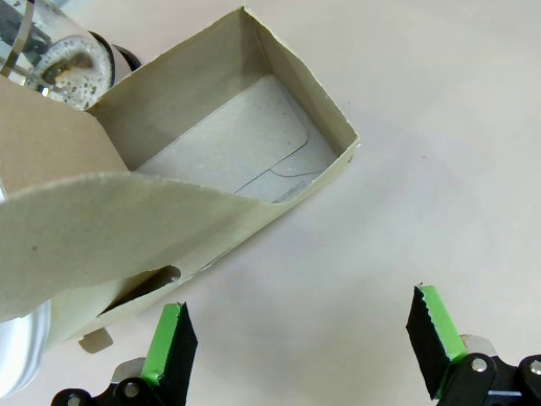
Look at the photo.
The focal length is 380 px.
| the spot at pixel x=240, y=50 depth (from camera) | 19.9 centimeters |
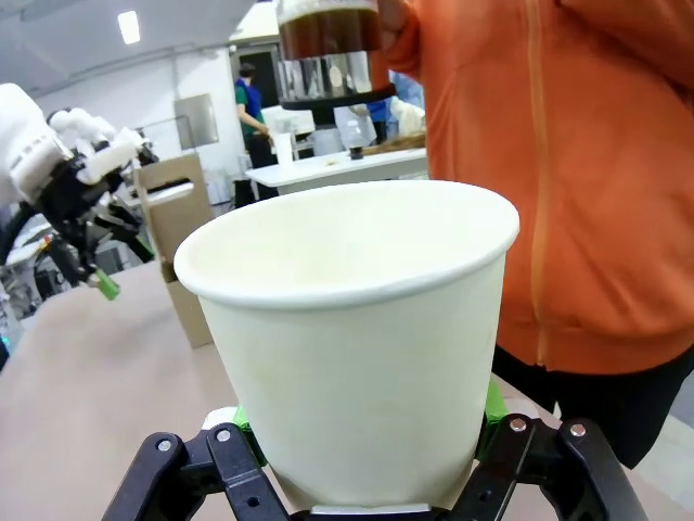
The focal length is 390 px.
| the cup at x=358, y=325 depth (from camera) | 6.4 centimeters |
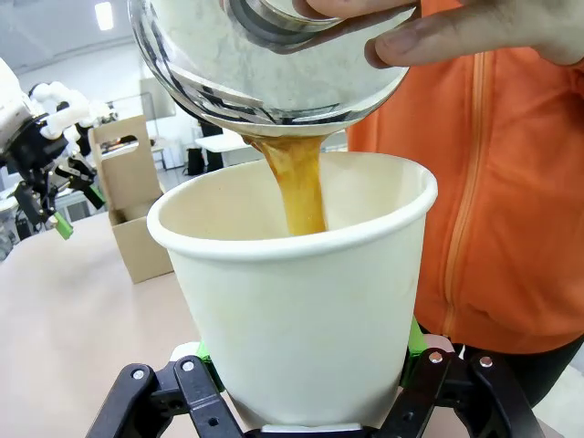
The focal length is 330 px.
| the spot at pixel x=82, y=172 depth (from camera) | 45.6 centimeters |
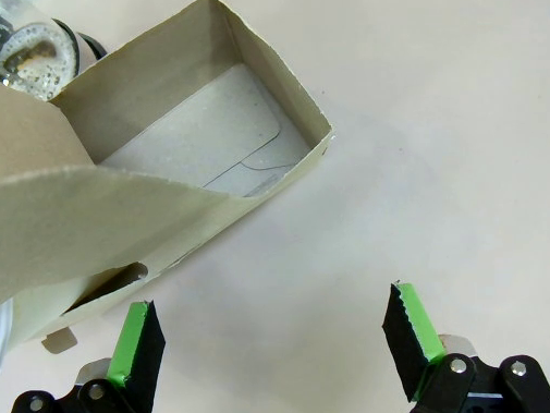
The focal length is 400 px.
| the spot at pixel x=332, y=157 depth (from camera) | 23.9 centimeters |
